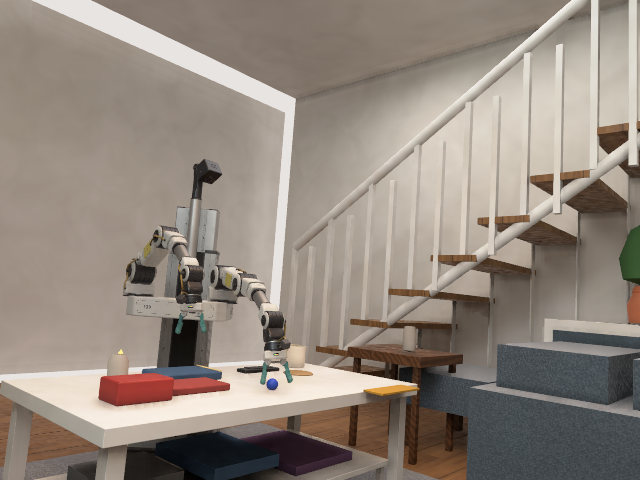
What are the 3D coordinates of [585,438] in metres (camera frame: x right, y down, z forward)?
(0.942, 0.704, 1.821)

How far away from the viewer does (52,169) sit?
4.203 meters

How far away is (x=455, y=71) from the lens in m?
4.407

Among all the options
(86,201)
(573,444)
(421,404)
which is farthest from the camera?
(86,201)

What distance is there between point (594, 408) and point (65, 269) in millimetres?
3948

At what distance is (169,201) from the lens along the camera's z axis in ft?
16.426

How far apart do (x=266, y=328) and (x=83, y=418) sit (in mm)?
666

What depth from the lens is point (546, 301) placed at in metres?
3.662

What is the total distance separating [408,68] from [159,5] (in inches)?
87.06

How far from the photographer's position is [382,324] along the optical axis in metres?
3.368

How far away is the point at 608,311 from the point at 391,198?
1.614 metres

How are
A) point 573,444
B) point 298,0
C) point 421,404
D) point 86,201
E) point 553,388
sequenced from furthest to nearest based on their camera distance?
point 86,201 → point 298,0 → point 421,404 → point 553,388 → point 573,444

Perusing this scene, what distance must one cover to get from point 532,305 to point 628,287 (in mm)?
619

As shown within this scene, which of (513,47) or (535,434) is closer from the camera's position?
(535,434)

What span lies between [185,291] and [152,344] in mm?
3362

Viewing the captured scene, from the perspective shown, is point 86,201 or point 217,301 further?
point 86,201

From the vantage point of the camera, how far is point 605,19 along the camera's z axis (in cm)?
365.1

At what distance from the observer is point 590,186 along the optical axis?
283.4 cm

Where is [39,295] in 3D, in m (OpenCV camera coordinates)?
(-2.244, 0.444, 4.107)

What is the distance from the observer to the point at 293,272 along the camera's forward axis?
13.038 feet

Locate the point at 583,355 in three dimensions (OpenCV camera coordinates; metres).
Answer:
(1.024, 0.449, 1.996)

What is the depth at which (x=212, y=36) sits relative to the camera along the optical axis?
445.1 centimetres
